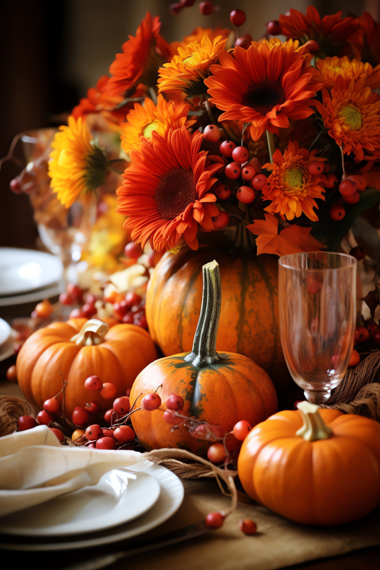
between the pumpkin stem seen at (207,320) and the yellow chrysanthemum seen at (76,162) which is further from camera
the yellow chrysanthemum

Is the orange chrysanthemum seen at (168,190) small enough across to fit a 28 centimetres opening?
yes

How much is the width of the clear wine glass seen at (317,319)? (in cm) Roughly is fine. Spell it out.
seven centimetres

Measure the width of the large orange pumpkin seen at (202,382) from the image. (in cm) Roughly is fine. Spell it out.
twelve centimetres

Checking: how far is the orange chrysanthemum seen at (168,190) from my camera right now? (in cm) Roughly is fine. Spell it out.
seventy-seven centimetres

